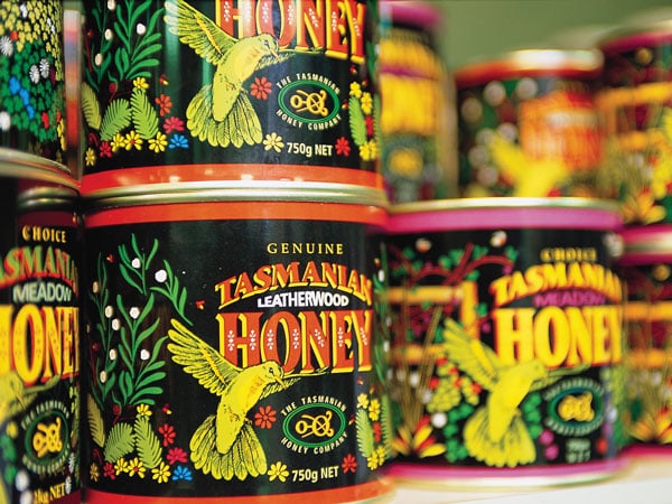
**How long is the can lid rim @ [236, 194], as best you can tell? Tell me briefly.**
0.087 meters.

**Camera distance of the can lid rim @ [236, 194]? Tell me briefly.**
Estimated at 0.433 meters.

